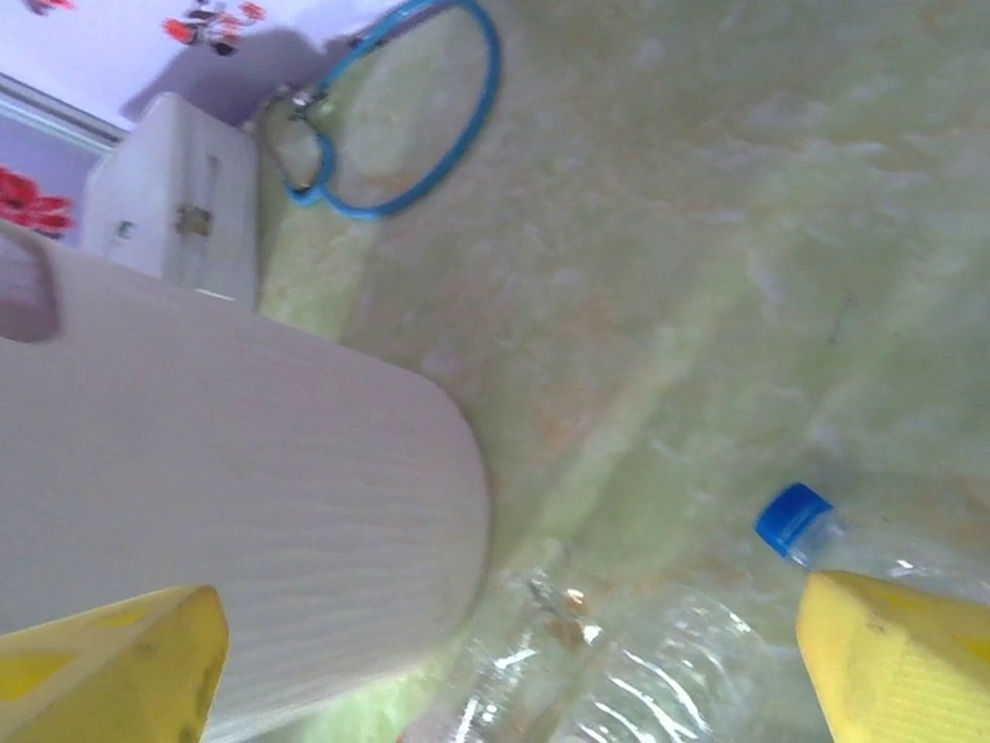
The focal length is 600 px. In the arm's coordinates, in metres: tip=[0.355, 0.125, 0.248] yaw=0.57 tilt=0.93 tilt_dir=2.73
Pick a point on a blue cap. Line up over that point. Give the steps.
Blue cap: pixel (789, 514)
Where the gripper would land: (820, 567)
Gap right in the image ~ -0.003 m
Gap up in the image ~ 0.022 m
Image right, in the arm's axes = (cos(yaw), sin(yaw)) = (cos(0.57), sin(0.57)) = (0.842, 0.540)
Image up, in the arm's axes = (-sin(yaw), cos(yaw)) = (-0.540, 0.842)
Move = gap right * image right + gap up * image up = -0.003 * (0.842, 0.540) + 0.022 * (-0.540, 0.842) = (-0.014, 0.017) m
Target = tip + move = (0.355, 0.125) + (-0.014, 0.017) = (0.341, 0.142) m
Distance to move = sqrt((-0.014)**2 + 0.017**2) = 0.022 m
Lined up before the move (within 0.02 m)? 0.022 >= 0.02, so no
